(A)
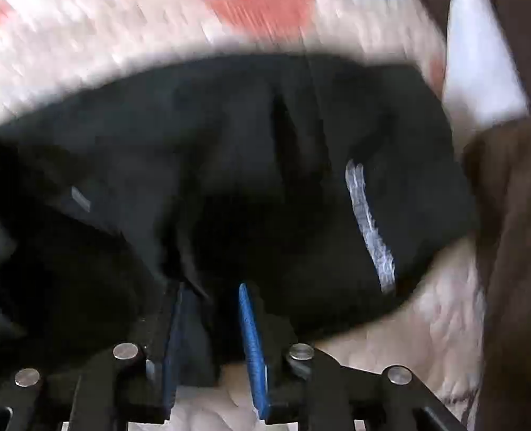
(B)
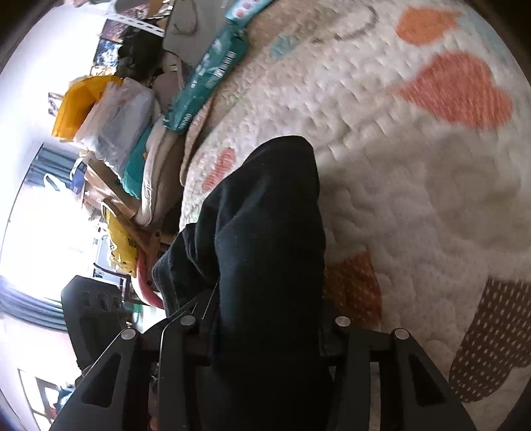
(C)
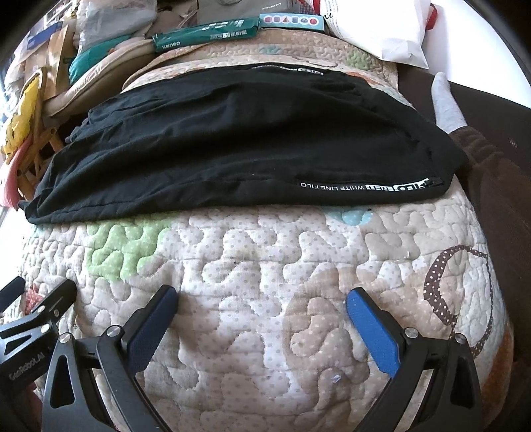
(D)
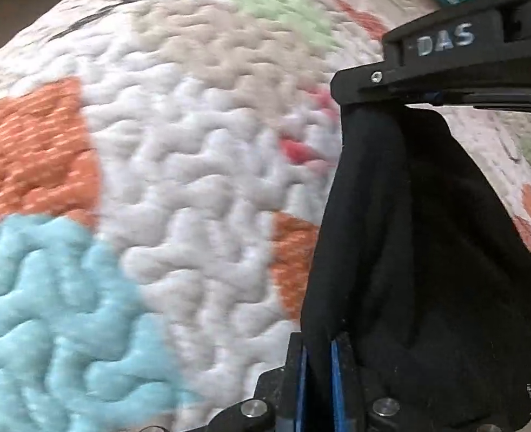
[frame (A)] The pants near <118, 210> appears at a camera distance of 0.16 m.
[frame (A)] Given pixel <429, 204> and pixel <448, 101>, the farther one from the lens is pixel <448, 101>.
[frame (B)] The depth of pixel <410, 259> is 0.09 m.
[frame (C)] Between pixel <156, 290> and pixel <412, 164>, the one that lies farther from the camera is pixel <412, 164>.
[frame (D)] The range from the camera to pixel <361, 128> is 0.14 m.
